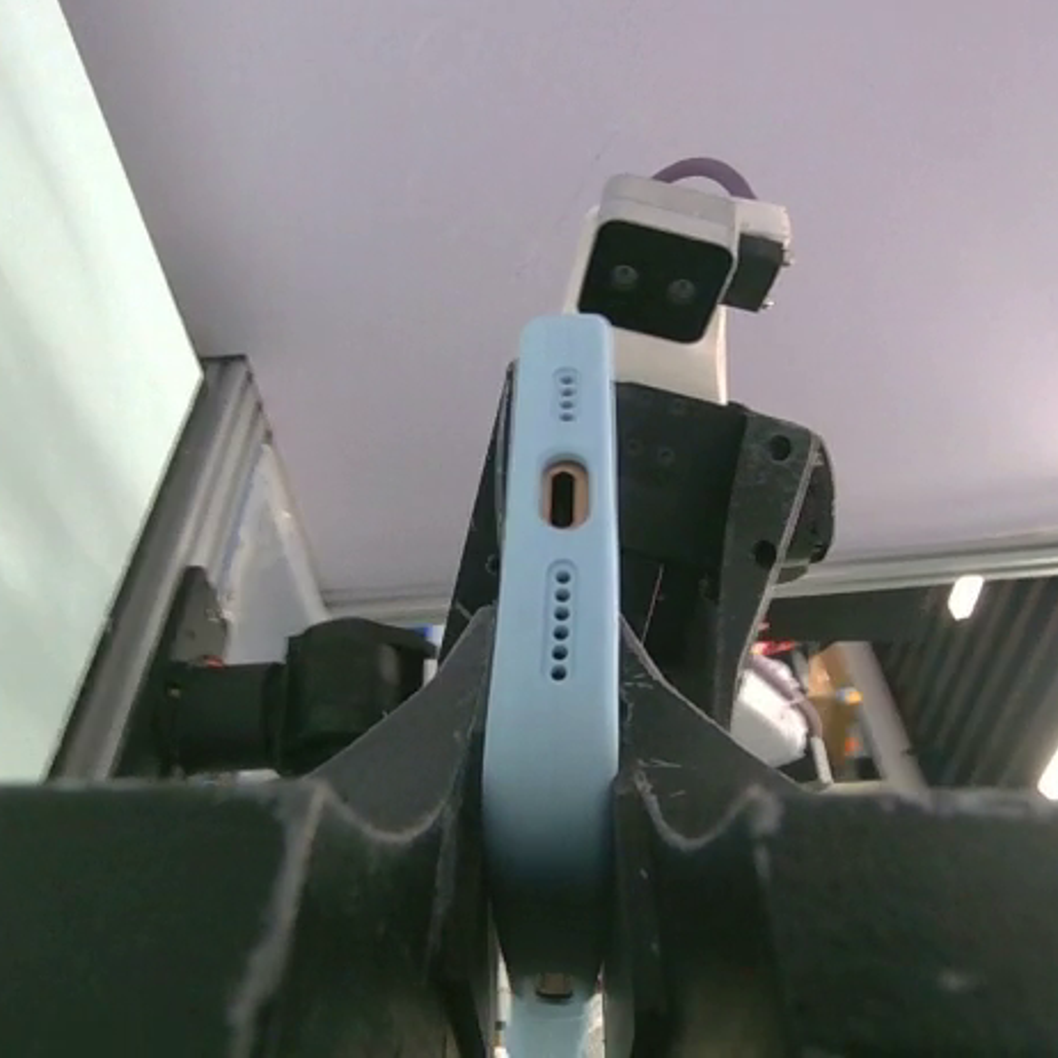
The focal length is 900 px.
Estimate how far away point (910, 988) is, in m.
0.030
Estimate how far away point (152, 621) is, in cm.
51.0
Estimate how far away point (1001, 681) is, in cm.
359.4
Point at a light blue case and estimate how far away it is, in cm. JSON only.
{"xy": [548, 761], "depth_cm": 8.3}
